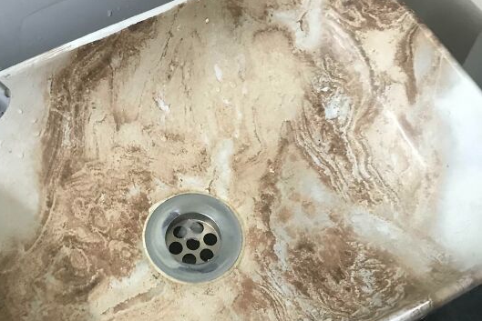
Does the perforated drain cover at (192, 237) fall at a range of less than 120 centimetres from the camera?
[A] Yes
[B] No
A

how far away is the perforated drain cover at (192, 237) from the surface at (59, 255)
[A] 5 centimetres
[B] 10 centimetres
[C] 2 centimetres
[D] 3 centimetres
B

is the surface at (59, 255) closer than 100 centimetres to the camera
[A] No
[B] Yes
B

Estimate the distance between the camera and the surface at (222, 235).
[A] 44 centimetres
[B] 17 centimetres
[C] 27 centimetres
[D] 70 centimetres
D

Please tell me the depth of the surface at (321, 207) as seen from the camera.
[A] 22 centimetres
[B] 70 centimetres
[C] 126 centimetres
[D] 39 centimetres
B

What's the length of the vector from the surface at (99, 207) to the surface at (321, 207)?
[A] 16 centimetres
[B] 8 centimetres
A

